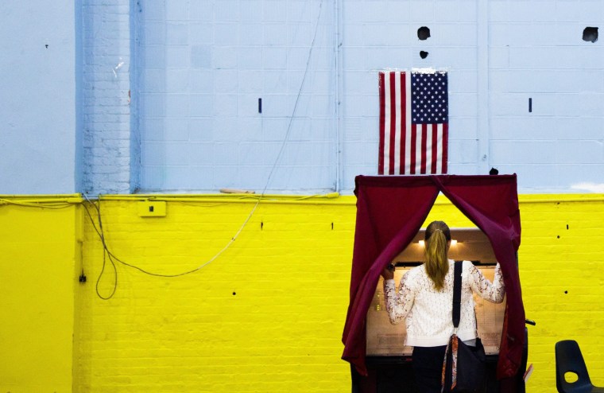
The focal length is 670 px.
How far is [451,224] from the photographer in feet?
23.4

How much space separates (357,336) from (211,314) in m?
2.63

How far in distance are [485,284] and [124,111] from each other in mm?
4164

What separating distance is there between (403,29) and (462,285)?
3.56 metres

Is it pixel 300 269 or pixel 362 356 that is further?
pixel 300 269

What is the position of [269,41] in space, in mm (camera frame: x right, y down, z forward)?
(-355, -1664, 7238)

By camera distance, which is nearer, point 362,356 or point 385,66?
point 362,356

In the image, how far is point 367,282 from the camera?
15.2 ft

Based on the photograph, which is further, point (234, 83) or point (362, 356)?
point (234, 83)

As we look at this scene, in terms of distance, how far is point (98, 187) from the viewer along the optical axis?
7012 millimetres

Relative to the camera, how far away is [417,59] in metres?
7.25

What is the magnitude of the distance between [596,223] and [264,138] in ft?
11.9

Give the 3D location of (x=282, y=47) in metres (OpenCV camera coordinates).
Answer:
(-0.21, -1.60, 7.23)

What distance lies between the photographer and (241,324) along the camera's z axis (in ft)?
22.8

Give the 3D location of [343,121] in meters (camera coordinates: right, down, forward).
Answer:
(0.45, -0.81, 7.21)

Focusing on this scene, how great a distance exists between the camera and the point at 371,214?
4.87 m

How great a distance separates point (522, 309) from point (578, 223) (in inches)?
109

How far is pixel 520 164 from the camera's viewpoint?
7.25 m

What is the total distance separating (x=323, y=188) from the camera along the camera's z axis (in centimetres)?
721

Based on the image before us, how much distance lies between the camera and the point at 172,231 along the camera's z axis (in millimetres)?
6973

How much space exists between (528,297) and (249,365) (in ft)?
9.78
